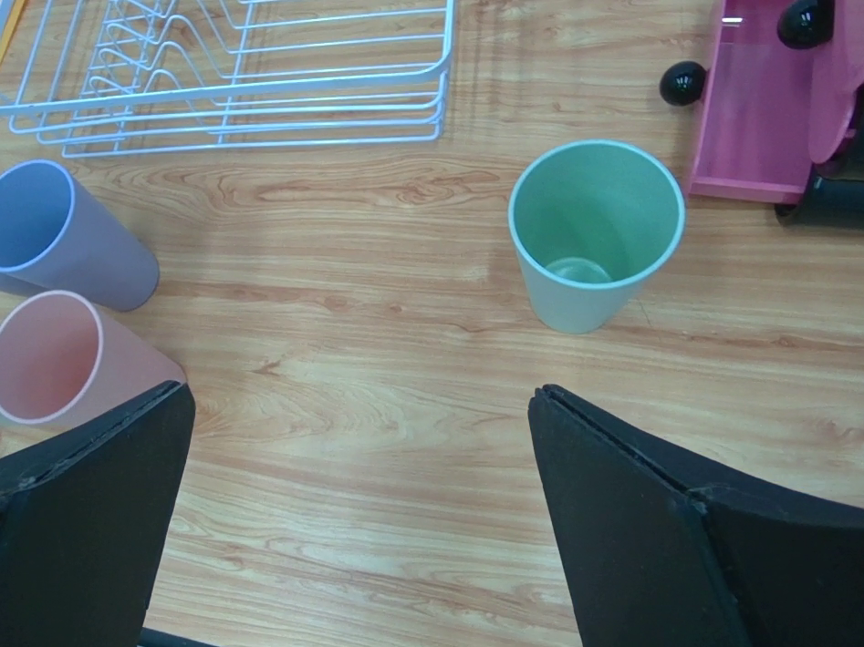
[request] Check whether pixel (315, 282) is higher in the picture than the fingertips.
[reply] Yes.
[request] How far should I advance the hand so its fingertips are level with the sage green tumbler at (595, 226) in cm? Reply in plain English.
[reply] 21.8 centimeters more.
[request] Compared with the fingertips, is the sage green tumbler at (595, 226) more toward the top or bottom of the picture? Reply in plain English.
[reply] The sage green tumbler at (595, 226) is closer to the top edge than the fingertips.
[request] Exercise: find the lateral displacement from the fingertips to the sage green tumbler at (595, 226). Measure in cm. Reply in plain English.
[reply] It's 15.8 centimeters right.
